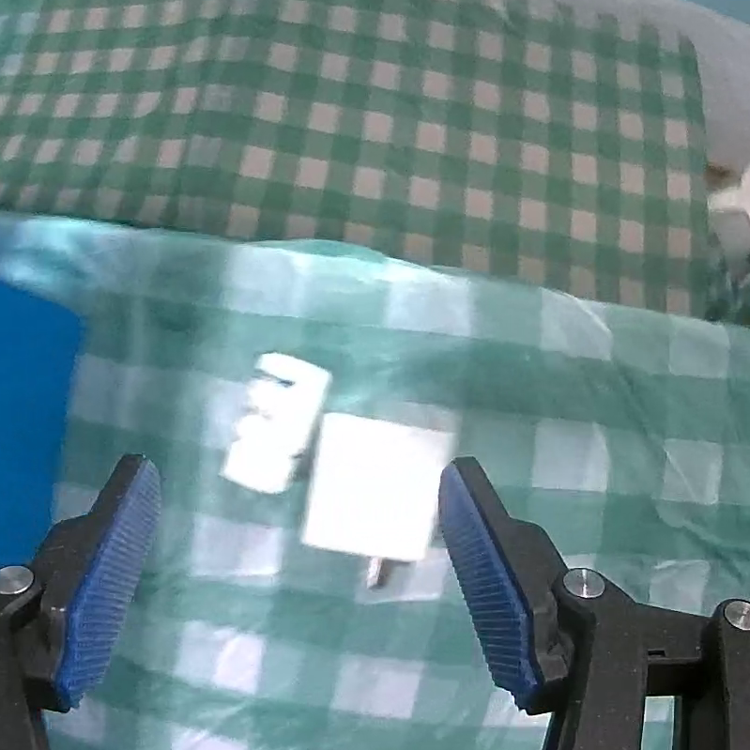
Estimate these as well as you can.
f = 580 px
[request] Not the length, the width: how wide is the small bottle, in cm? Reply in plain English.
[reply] The width of the small bottle is 2.9 cm.
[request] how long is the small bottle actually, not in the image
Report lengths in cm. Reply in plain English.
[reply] The span of the small bottle along its longest direction is 5.1 cm.
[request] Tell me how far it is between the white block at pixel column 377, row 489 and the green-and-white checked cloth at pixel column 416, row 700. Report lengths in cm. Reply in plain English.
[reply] The distance from the white block to the green-and-white checked cloth is 10.7 cm.
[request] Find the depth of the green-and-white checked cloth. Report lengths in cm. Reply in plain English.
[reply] Along the camera's viewing axis, the green-and-white checked cloth is 20.9 cm out.
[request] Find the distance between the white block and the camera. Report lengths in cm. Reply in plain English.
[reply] The distance between the camera and the white block comes out to 20.0 cm.
